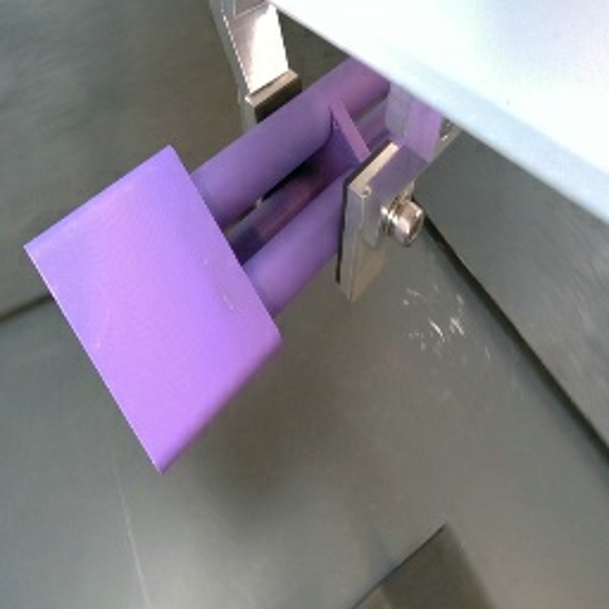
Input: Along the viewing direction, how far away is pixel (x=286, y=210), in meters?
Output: 0.133 meters
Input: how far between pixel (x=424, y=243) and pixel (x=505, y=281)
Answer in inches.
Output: 2.4 inches
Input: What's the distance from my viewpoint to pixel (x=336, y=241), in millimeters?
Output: 122 millimeters
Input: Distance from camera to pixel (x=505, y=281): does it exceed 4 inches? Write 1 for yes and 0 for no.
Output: 1
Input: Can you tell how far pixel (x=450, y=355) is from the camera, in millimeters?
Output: 247 millimeters
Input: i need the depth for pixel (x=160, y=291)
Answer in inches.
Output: 3.6 inches
